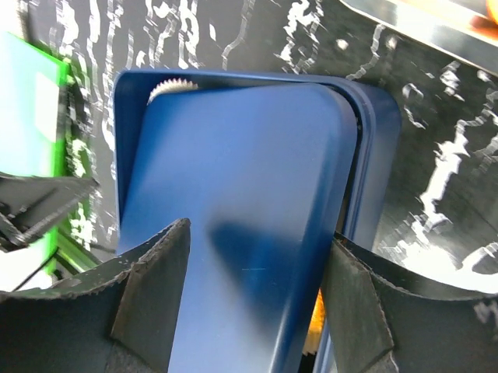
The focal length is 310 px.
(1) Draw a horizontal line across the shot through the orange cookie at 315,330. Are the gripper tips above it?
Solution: Yes.
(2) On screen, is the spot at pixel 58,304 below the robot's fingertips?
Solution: Yes.
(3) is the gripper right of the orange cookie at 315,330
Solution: No.
